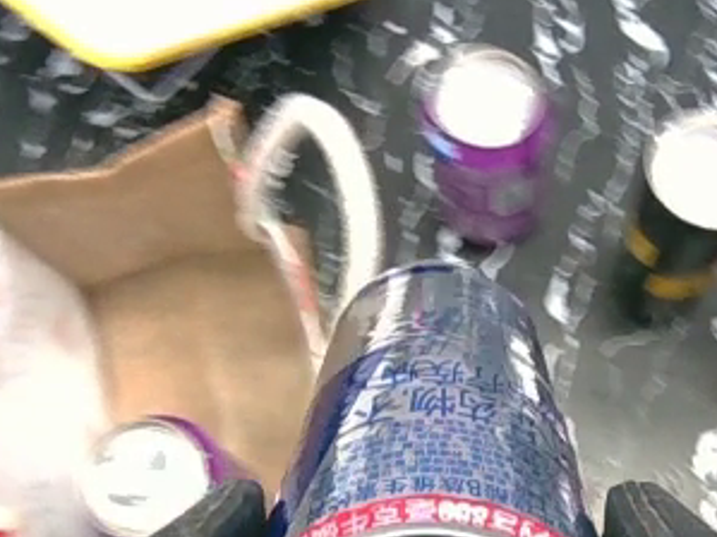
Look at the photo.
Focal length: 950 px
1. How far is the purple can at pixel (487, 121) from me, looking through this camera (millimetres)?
463 mm
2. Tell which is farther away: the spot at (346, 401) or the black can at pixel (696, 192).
The black can at pixel (696, 192)
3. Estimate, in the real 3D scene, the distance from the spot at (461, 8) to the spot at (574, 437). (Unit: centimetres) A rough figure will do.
29 cm
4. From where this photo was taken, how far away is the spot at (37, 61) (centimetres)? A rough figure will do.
65 cm
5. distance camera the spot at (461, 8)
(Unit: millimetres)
623 mm
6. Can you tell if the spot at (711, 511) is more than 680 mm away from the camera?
No
